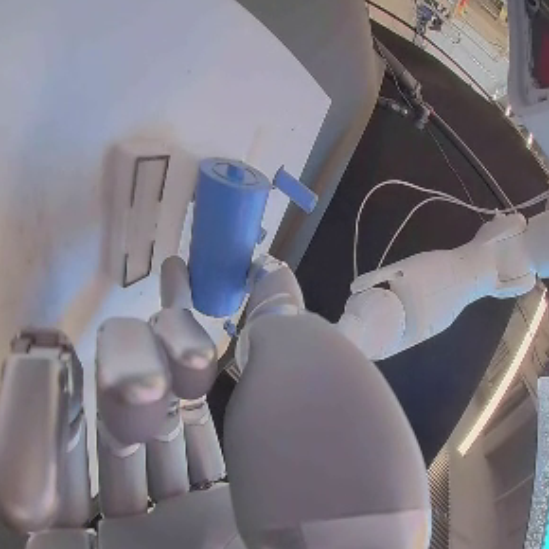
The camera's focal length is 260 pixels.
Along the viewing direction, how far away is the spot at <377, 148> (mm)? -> 682 mm.
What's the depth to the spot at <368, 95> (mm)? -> 492 mm.
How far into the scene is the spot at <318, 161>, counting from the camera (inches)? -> 15.6 in.
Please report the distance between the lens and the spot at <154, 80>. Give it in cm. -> 9.1 cm.
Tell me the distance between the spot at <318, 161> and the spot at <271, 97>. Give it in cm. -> 22.9 cm.
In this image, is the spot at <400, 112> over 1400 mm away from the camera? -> No.
